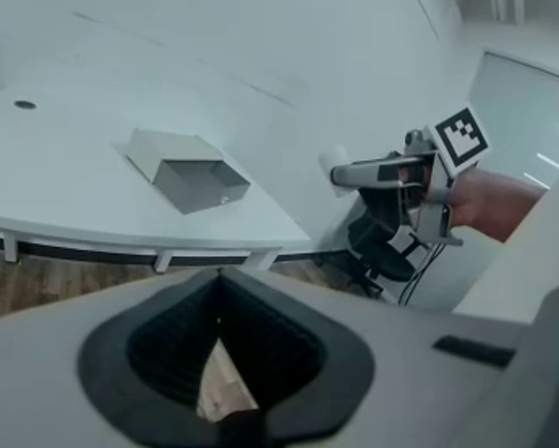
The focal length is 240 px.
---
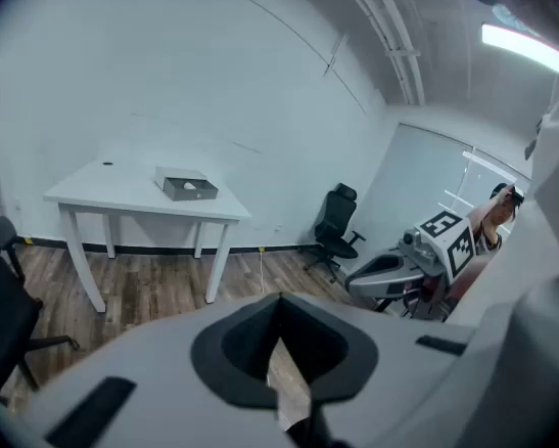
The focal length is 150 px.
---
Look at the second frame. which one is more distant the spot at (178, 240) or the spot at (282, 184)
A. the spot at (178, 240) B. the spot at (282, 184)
B
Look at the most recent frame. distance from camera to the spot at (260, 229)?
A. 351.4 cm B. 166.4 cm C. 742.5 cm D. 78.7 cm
B
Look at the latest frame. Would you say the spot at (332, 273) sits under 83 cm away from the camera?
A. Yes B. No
B
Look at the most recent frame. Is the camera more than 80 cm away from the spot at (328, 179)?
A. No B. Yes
B
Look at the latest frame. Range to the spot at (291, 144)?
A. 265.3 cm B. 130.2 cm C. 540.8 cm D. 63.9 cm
B
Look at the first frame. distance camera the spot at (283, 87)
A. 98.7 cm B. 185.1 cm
A
